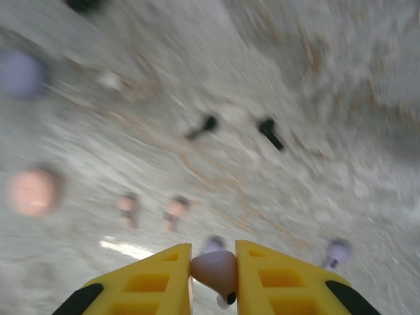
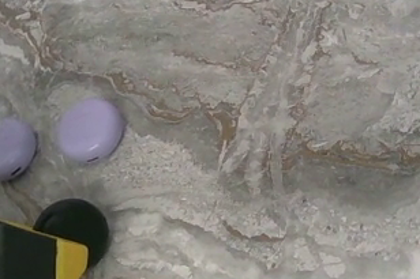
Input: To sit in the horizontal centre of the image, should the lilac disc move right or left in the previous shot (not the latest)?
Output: Right
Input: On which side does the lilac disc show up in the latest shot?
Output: Left
